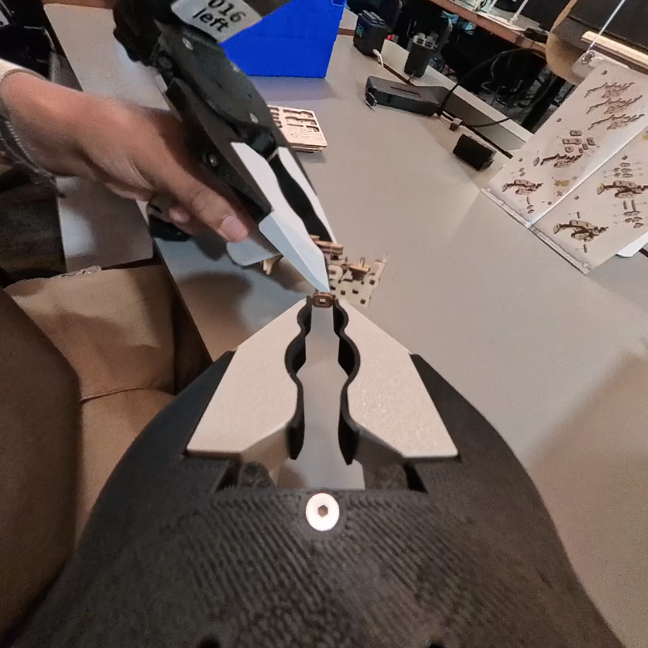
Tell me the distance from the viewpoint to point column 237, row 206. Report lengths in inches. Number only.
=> 6.5
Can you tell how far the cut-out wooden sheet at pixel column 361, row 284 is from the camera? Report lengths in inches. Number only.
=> 7.3
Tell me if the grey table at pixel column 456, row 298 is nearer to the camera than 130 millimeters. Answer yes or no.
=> No.
